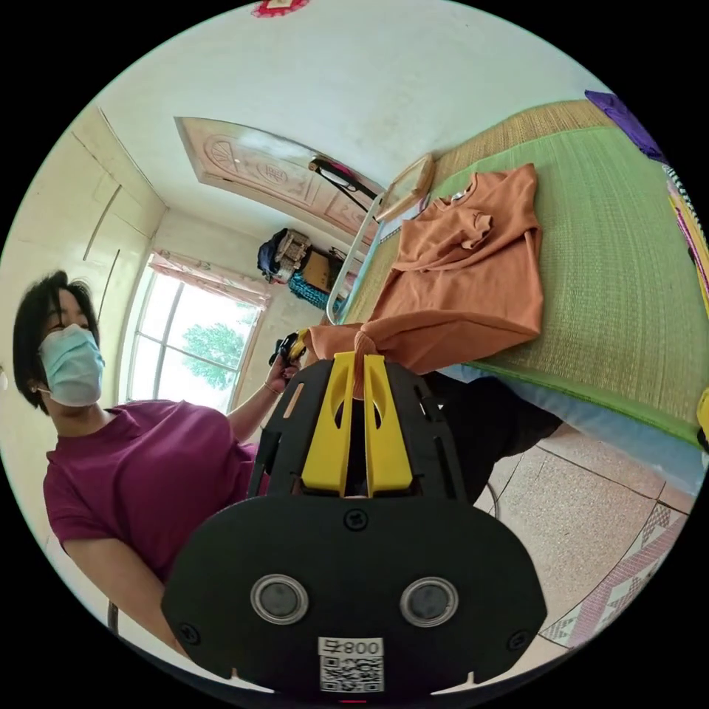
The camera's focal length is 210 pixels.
[request] I want to know how far the spot at pixel (465,298) is from the camera.
[reply] Maybe 0.39 m.
[request] Tell me how far it is between the spot at pixel (213,275) and the spot at pixel (305,294).
[reply] Somewhere around 1.39 m.
[request] Pick the farther one: the spot at pixel (305,294) or the spot at pixel (386,206).
[reply] The spot at pixel (305,294) is more distant.
[request] For this image, determine the depth of the spot at pixel (221,197).
[reply] Maybe 1.60 m.
[request] Depth of the spot at pixel (330,187) from the viewer?
[reply] Close to 1.25 m.
